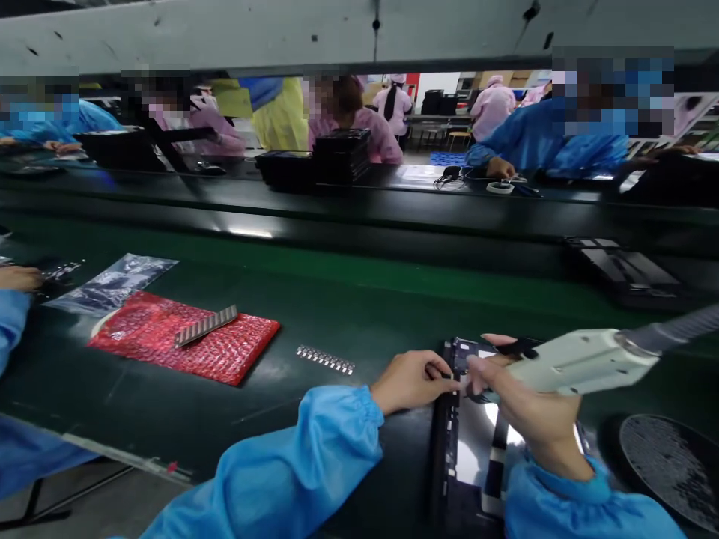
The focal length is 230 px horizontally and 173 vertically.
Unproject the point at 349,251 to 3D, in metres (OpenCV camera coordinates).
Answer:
(-0.024, -0.064, 0.606)

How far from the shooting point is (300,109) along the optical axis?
146.7cm

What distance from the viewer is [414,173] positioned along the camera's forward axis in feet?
3.365

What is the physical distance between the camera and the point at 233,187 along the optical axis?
1034mm

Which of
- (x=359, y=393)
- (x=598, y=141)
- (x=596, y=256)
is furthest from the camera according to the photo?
(x=598, y=141)

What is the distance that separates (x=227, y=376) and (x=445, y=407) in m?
0.302

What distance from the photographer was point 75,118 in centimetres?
133.5

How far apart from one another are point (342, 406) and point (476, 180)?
1115 mm

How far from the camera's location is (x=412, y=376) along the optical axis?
27.5 cm

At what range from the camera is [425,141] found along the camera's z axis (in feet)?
11.753

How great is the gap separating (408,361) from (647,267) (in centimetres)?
61.2

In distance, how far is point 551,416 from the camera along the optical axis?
0.180 meters

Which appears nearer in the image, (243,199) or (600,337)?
(600,337)

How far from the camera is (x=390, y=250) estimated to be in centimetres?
60.3

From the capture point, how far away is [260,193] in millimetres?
995

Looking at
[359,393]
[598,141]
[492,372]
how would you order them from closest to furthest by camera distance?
[492,372] < [359,393] < [598,141]

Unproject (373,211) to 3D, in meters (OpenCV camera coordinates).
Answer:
(0.066, -0.354, 1.045)

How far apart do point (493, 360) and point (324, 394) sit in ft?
0.620

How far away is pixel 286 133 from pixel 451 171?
47.47 inches

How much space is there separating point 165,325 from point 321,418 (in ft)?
1.208

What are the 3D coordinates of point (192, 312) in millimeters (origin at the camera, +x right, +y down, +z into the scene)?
(-315, 108, 448)

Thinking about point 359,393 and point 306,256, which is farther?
point 306,256
